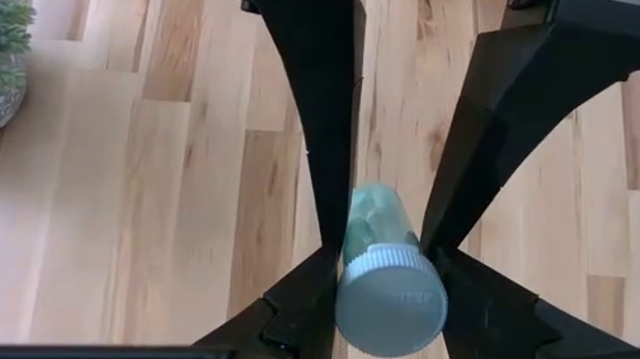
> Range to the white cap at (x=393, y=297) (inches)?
about 3.5 in
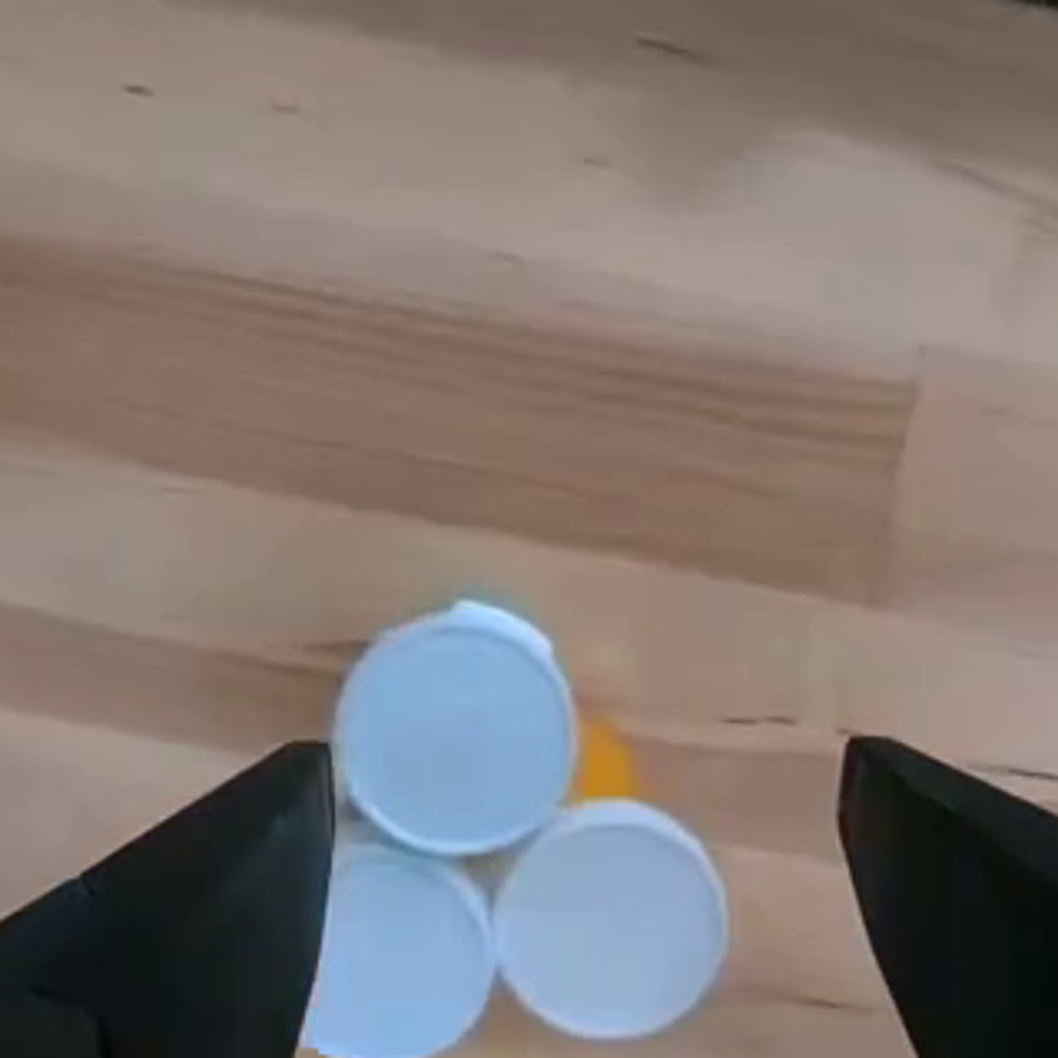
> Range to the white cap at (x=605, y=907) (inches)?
about 4.7 in
